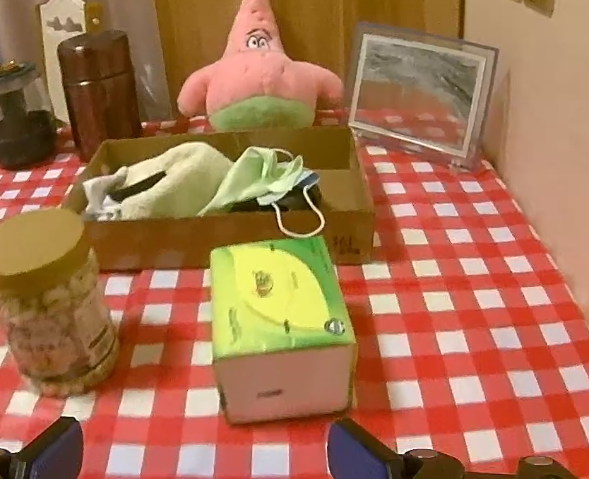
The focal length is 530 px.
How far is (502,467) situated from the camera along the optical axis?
34.6 cm

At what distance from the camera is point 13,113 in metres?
0.736

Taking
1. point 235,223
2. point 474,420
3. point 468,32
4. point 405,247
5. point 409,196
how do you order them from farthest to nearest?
point 468,32
point 409,196
point 405,247
point 235,223
point 474,420

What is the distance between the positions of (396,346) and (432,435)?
0.097m

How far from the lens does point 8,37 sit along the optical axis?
1539mm

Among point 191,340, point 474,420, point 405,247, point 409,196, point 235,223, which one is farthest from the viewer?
point 409,196

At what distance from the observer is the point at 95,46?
68.3 centimetres

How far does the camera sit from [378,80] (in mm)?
749

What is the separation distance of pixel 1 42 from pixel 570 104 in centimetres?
174.2

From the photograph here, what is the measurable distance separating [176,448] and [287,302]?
13.8 centimetres

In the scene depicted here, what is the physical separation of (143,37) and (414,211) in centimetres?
129.9

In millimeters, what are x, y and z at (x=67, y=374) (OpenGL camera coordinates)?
(-186, -110, -396)

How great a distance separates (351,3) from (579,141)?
45.5 cm

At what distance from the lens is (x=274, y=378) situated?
356mm

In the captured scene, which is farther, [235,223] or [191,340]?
[235,223]

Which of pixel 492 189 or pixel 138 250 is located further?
pixel 492 189

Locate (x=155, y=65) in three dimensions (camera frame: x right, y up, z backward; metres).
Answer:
(-0.430, 0.571, -1.601)

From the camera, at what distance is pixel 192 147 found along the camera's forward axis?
1.941 ft

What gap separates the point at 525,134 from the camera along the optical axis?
63.4 centimetres

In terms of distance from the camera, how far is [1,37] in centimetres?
153.2

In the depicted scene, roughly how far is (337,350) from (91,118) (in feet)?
1.872

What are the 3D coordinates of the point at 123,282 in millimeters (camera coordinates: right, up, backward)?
(-178, -44, -533)

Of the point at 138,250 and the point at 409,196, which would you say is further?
the point at 409,196
